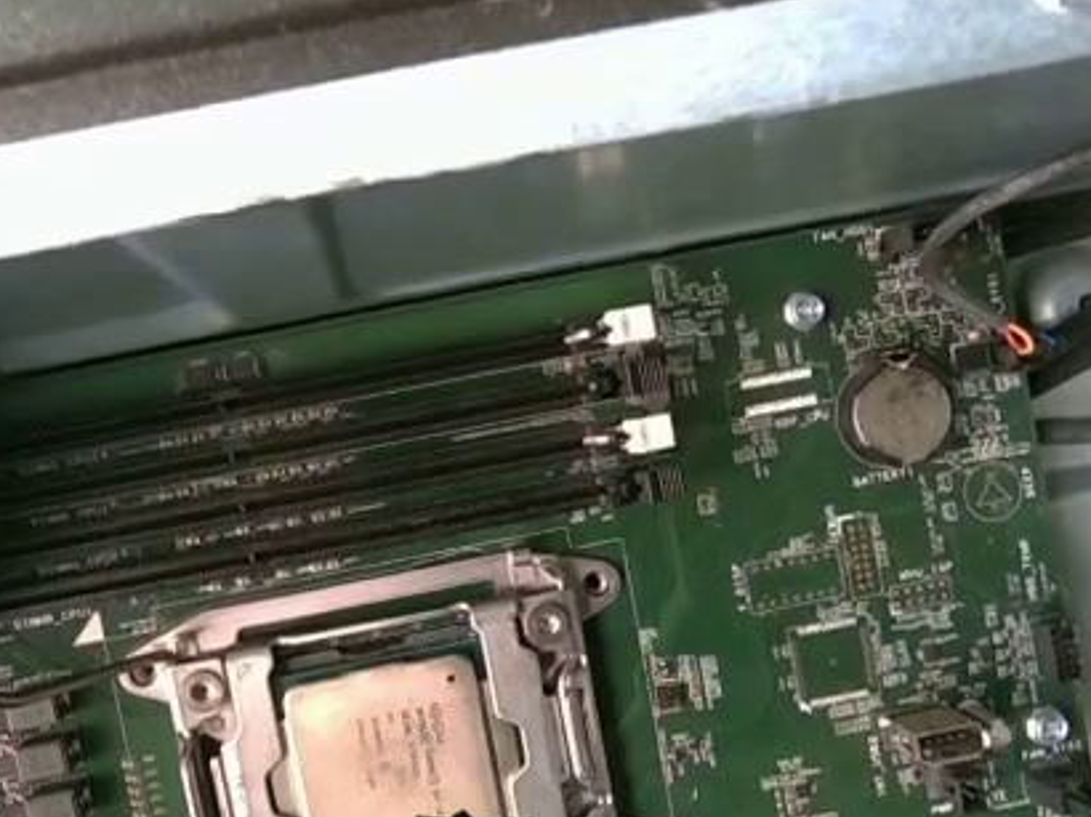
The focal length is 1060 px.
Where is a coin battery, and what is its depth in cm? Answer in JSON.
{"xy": [890, 408], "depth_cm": 21.1}
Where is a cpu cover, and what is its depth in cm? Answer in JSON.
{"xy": [570, 695], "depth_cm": 20.9}
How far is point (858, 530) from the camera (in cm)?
21.7
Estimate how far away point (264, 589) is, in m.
0.214
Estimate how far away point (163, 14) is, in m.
0.062
